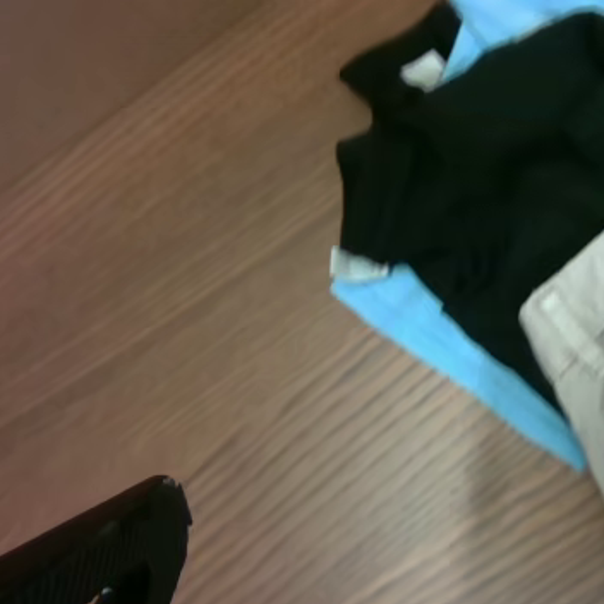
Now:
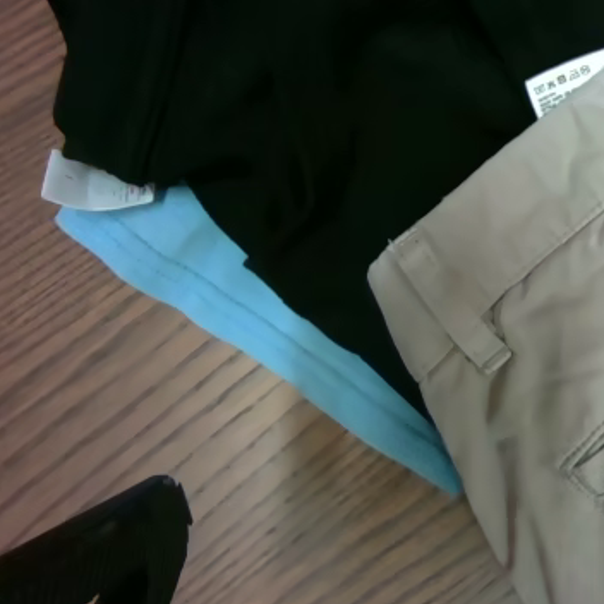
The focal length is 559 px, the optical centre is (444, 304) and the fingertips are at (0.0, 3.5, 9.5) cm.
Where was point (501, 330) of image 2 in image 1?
out of view
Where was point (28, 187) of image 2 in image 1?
[315, 270]
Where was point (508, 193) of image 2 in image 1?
out of view
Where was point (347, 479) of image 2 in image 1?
[505, 457]
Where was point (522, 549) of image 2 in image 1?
out of view
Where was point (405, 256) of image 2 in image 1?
[543, 301]
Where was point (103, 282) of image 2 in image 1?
[354, 325]
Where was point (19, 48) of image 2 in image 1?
[311, 191]
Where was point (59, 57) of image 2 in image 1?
[334, 194]
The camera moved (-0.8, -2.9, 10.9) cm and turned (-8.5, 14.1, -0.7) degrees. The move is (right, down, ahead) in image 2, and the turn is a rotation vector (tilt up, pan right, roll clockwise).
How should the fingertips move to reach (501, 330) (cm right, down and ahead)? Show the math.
In image 1: out of view, so can't triangulate
Estimated depth ≈ 18.8 cm
Right of the camera = (x - centre x) * depth / focal length = (501 - 444) * 18.8 / 559 = 1.9 cm
Down from the camera = (y - centre y) * depth / focal length = (330 - 304) * 18.8 / 559 = 0.9 cm
Offset = (right, down, depth) - fingertips = (1.9, 0.9, 18.8) - (0.0, 3.5, 9.5) = (1.9, -2.6, 9.3) cm
Between the fingers? no
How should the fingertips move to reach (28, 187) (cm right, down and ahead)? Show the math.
In image 1: (315, 270)
Lens distortion: small
With the camera's turn undone = (315, 270) rotated by (8.5, -14.1, 0.7) degrees = (154, 175)
Shift in x = 154 - 28 = 126 px
Pixels from centre = 154 - 444 = -290 px
Depth = (focal length * move right - pixels from centre * move ahead) / shift = (559 * (-0.8) - (-290) * 10.9) / 126 = (-447.2 - (-3161)) / 126 = 2713.8 / 126 = 21.5 cm
Right of the camera ≈ -16.2 cm
Down from the camera ≈ -4.6 cm
Offset = (right, down, depth) - fingertips = (-16.2, -4.6, 21.5) - (0.0, 3.5, 9.5) = (-16.2, -8.1, 12.0) cm
Between the fingers? no
